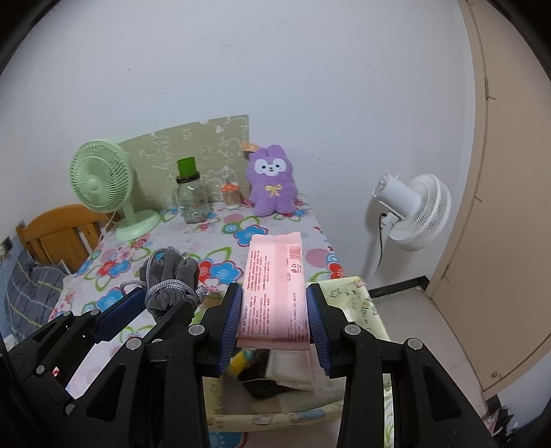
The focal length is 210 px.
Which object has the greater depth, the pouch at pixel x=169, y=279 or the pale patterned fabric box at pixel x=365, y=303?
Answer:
The pale patterned fabric box
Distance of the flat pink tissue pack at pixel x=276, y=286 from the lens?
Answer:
Approx. 12.6 cm
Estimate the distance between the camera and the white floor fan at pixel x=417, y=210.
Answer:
Approx. 57.6 cm
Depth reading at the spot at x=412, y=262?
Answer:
Approx. 103.9 cm
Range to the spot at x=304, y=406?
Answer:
Approx. 18.0 cm
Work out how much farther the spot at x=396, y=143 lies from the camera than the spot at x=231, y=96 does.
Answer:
Approx. 11.9 cm
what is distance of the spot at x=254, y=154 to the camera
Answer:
Approx. 61.4 cm
